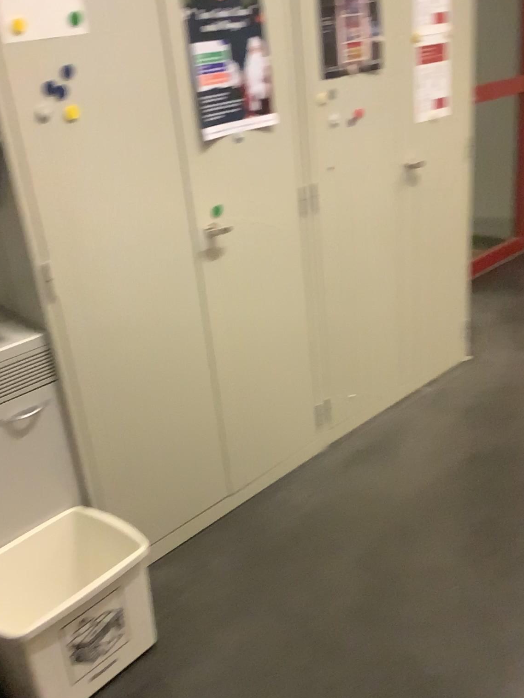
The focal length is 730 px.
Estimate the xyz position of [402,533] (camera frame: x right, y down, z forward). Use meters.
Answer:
(0.43, 0.57, 2.25)

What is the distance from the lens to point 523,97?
4602 mm

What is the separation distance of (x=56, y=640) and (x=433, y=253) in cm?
214

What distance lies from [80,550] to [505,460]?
148 cm

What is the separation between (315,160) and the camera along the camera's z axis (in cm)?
243

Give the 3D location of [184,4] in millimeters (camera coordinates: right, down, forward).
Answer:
(-203, -900, 1914)

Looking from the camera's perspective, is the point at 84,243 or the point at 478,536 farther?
the point at 478,536

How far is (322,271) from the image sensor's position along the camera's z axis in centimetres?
258

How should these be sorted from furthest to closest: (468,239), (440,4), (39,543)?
(468,239), (440,4), (39,543)

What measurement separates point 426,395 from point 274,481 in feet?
2.89

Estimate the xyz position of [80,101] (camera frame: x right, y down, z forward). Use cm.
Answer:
(-44, -60, 176)

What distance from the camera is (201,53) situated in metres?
1.99

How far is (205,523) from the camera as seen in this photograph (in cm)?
237

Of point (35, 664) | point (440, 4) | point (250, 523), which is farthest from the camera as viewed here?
point (440, 4)

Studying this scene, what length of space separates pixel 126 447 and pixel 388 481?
95cm

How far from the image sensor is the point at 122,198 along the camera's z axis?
191cm

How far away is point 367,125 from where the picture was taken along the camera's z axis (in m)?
2.59

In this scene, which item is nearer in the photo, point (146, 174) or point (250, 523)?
point (146, 174)

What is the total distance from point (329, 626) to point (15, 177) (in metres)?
1.38

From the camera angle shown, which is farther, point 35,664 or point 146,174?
point 146,174

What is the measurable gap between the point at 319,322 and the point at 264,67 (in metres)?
0.89

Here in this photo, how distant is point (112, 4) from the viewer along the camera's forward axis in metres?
1.77

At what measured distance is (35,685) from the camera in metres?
1.65
